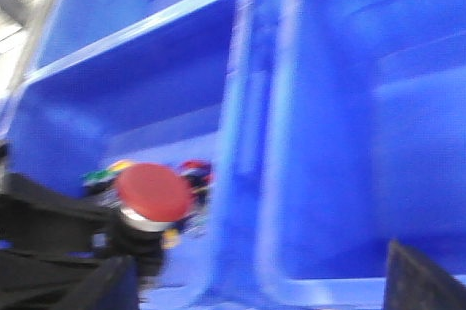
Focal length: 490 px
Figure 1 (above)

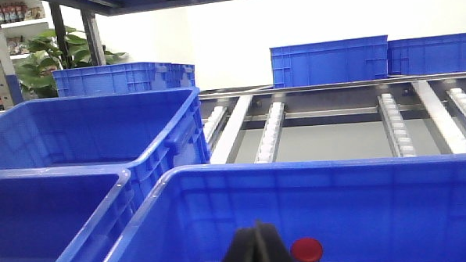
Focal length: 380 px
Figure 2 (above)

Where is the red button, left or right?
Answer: right
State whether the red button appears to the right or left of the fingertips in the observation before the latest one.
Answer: left
